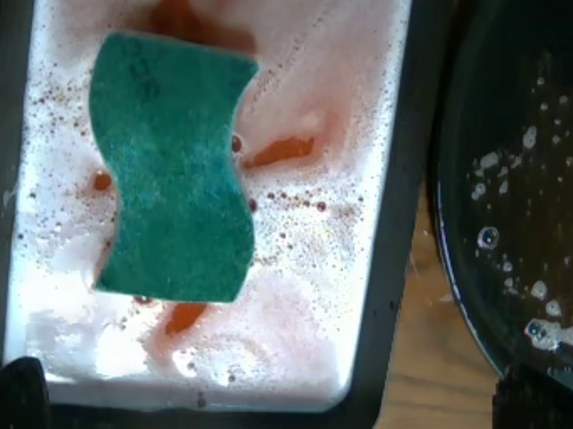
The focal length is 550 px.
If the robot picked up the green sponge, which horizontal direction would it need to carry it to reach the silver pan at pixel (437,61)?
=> Right.
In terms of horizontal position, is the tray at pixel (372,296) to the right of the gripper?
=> Yes.
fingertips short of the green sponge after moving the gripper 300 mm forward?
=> No.
